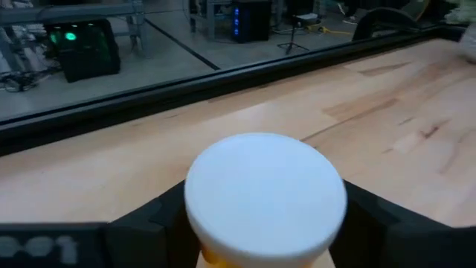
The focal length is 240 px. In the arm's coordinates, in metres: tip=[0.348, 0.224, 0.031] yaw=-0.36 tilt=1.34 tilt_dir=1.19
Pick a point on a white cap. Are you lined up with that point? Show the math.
White cap: pixel (266, 198)
Spot straight below the gripper: (254, 229)
Gap right in the image ≈ -0.005 m, after correcting for the viewing angle (in raw pixels, the point is right of the landing spot)
Gap up in the image ≈ -0.037 m, after correcting for the viewing angle (in raw pixels, the point is above the landing spot)
Image right, in the arm's axes = (cos(yaw), sin(yaw)) = (cos(-0.36), sin(-0.36)) = (0.936, -0.352)
Image up, in the arm's axes = (-sin(yaw), cos(yaw)) = (0.352, 0.936)
Move = gap right × image right + gap up × image up = -0.005 × (0.936, -0.352) + (-0.037) × (0.352, 0.936) = (-0.018, -0.033) m
Target = tip + move = (0.348, 0.224) + (-0.018, -0.033) = (0.330, 0.191) m
Length of the move = √((-0.018)² + (-0.033)²) = 0.038 m
Lined up (within 0.02 m)? 0.038 ≥ 0.02, so no
